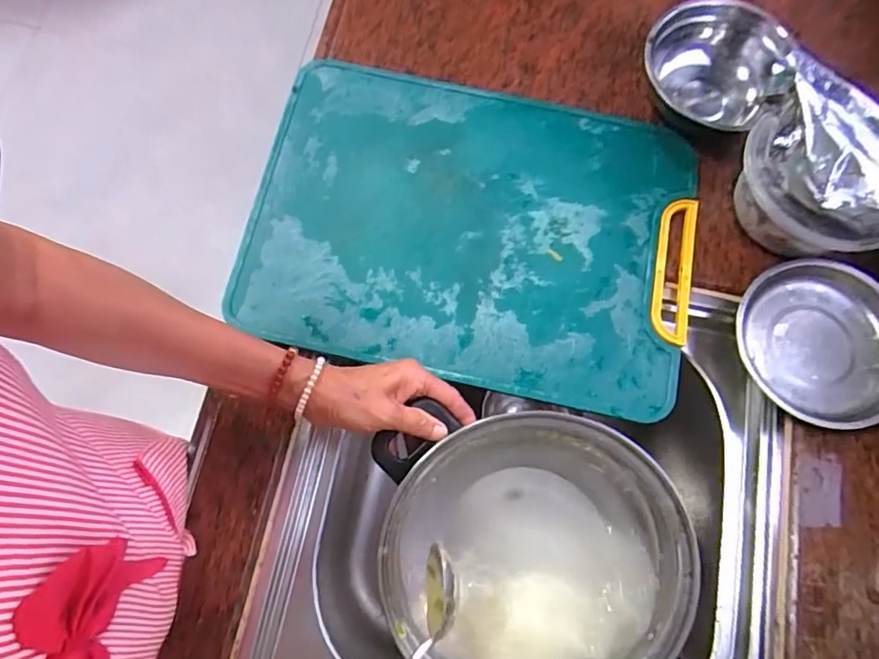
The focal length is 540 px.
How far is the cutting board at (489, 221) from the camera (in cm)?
49.5
